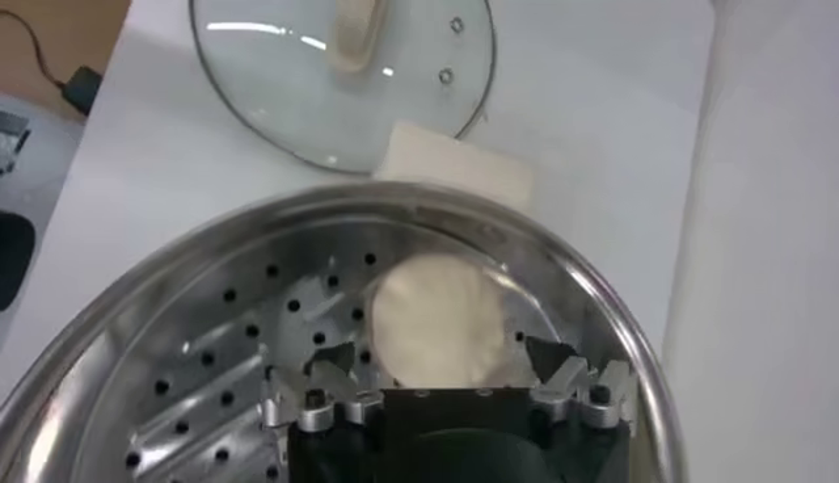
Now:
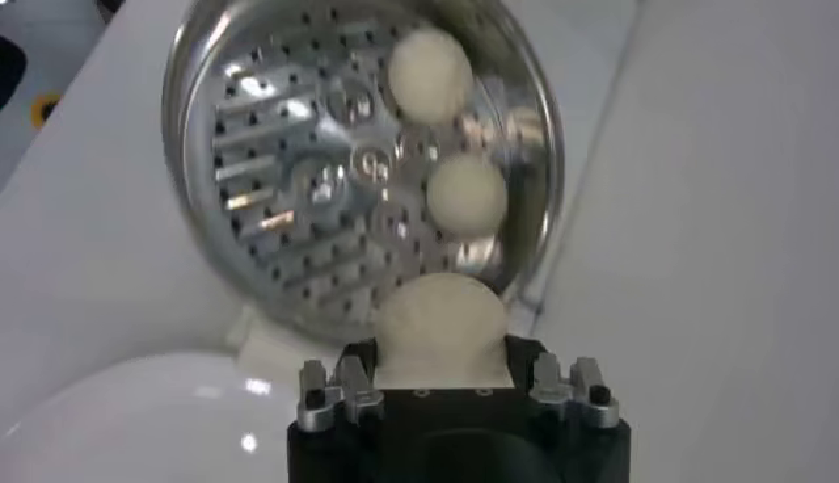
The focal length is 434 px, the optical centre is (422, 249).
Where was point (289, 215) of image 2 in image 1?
out of view
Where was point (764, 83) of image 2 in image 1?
out of view
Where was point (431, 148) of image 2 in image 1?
hidden
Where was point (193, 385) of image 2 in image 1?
out of view
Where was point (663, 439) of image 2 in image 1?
out of view
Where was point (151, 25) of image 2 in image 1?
[78, 266]
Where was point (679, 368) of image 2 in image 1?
out of view
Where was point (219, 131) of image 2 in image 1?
out of view
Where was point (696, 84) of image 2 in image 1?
out of view
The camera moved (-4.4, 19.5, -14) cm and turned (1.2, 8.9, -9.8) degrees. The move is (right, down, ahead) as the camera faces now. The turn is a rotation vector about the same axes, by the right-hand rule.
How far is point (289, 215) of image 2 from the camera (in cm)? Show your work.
Match in image 1: out of view, so can't triangulate
Depth by eye ≈ 33.9 cm
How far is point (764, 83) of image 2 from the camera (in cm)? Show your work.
Match in image 1: out of view, so can't triangulate
Depth by eye ≈ 50.8 cm
